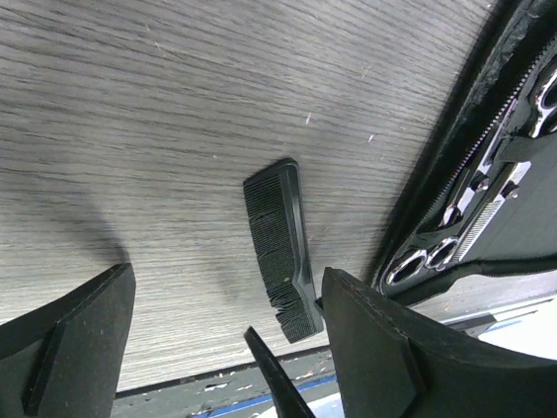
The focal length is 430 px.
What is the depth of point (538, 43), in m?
0.140
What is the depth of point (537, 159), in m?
0.221
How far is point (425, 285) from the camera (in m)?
0.289
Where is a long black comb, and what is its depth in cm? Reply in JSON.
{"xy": [270, 189], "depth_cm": 15.3}
